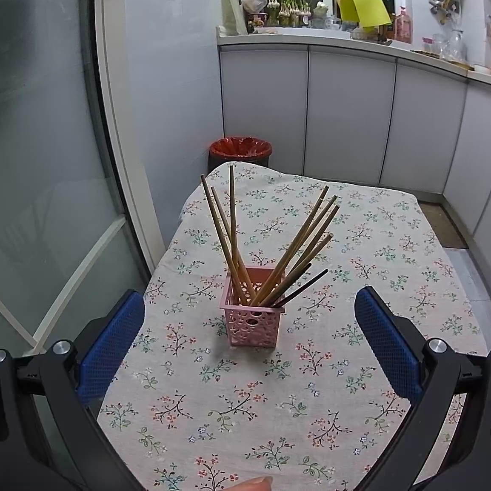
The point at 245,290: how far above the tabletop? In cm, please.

It's 7.0 centimetres up.

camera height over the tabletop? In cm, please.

The camera is at 35.0 centimetres.

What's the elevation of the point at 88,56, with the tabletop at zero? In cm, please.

Its height is 38.6 centimetres.

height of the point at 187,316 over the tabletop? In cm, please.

Its height is 0.0 centimetres.

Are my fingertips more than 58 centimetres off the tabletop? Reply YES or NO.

NO

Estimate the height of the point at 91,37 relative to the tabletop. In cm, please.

It's 41.2 centimetres up.

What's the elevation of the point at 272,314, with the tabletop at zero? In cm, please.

It's 8.9 centimetres up.

